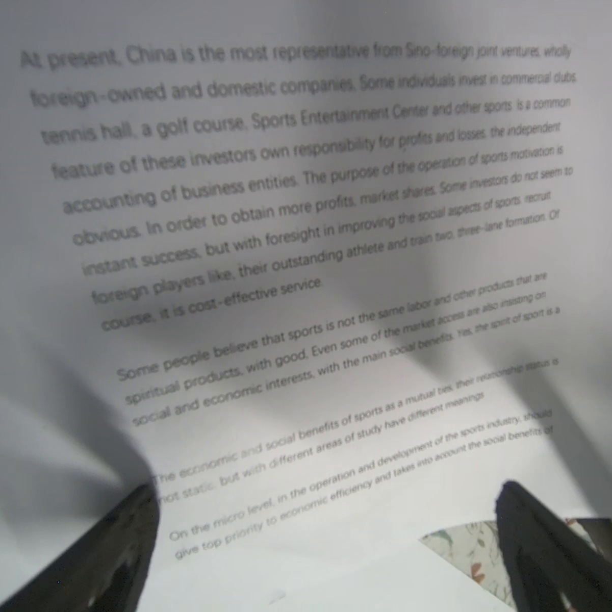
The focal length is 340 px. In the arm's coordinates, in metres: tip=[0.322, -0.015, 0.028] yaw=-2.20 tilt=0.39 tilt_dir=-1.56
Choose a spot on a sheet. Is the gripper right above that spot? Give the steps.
Sheet: pixel (252, 240)
Going straight down, the gripper lands at: (306, 462)
Error right in the picture: about -0.014 m
Error up in the picture: about 0.065 m
Picture right, in the arm's axes = (cos(yaw), sin(yaw)) = (cos(-2.20), sin(-2.20)) = (-0.589, -0.808)
Picture up, in the arm's axes = (-sin(yaw), cos(yaw)) = (0.808, -0.589)
Move = error right * picture right + error up * picture up = -0.014 * (-0.589, -0.808) + 0.065 * (0.808, -0.589) = (0.061, -0.027) m
Goal = tip + move = (0.322, -0.015) + (0.061, -0.027) = (0.383, -0.042) m
Length of the move = sqrt(0.061^2 + (-0.027)^2) = 0.067 m
Lined up (within 0.02 m)? 0.067 >= 0.02, so no
